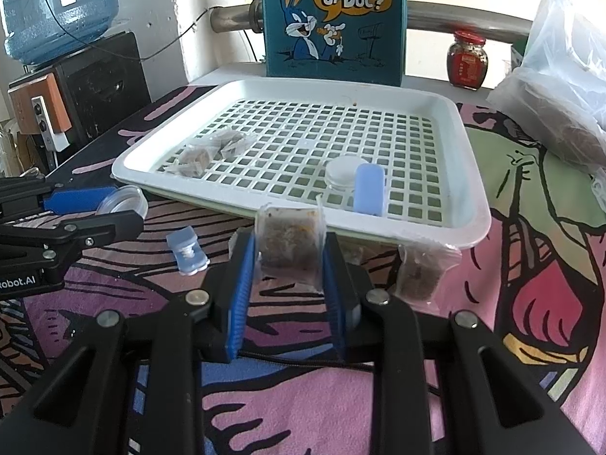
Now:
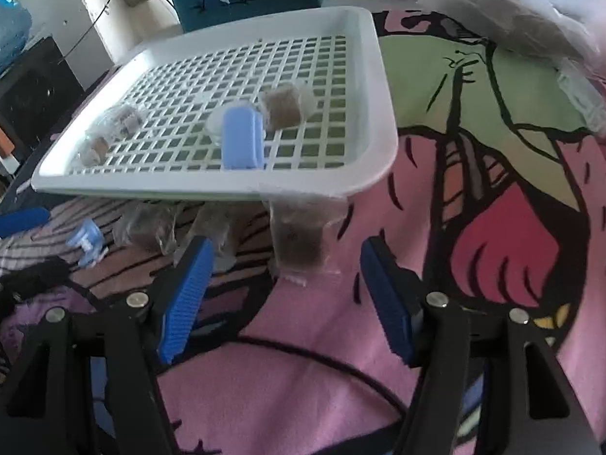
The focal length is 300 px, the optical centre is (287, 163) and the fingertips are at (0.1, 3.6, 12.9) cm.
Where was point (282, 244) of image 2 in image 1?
[405, 281]
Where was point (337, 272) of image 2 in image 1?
[437, 308]
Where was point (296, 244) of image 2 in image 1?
[418, 282]
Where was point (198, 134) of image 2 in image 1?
[309, 176]
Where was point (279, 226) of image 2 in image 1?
[409, 266]
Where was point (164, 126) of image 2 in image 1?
[269, 160]
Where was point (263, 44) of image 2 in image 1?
[358, 109]
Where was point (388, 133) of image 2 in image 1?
[484, 208]
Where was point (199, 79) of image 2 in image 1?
[298, 125]
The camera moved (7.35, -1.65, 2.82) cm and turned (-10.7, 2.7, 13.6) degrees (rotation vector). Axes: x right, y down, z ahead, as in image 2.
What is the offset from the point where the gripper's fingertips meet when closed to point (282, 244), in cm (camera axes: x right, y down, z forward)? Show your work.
In image 1: (405, 281)
Lens distortion: too large to triangulate
Depth by eye ≈ 13.6 cm
Right of the camera = (x - centre x) * depth / focal length = (282 - 287) * 13.6 / 300 = -0.2 cm
Down from the camera = (y - centre y) * depth / focal length = (244 - 163) * 13.6 / 300 = 3.7 cm
From the fingertips = (right, down, depth) - fingertips = (-0.2, 3.7, 13.6) - (0.1, 3.6, 12.9) = (-0.3, 0.1, 0.7) cm
Between the fingers? maybe
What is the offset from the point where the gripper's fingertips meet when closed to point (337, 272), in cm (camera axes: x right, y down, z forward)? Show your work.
In image 1: (437, 308)
Lens distortion: too large to triangulate
Depth by eye ≈ 13.8 cm
Right of the camera ≈ 2.5 cm
Down from the camera ≈ 5.3 cm
From the fingertips = (right, down, depth) - fingertips = (2.5, 5.3, 13.8) - (0.1, 3.6, 12.9) = (2.4, 1.7, 0.9) cm
Between the fingers? no
